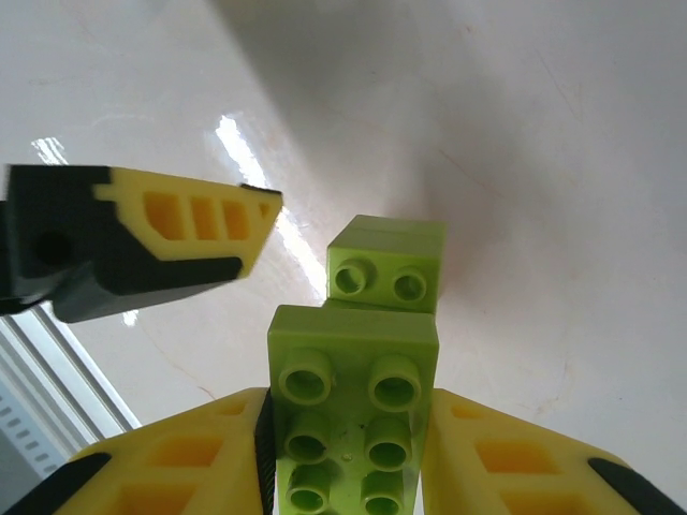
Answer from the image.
- What's the distance to the lime-green rectangular brick at (355, 399) from the camera position? Roughly is fine. Tell me briefly.
- Approximately 8 cm.
- Say how far point (54, 131) is from the lime-green rectangular brick at (355, 399). Roughly is fine. Tell me briefly.
- I get 23 cm.
- Are the camera and point (321, 335) separated by more than 5.2 cm?
- Yes.
- What distance is point (206, 127) from the camera at? Roughly is fine. Tell me briefly.
- 20 cm.
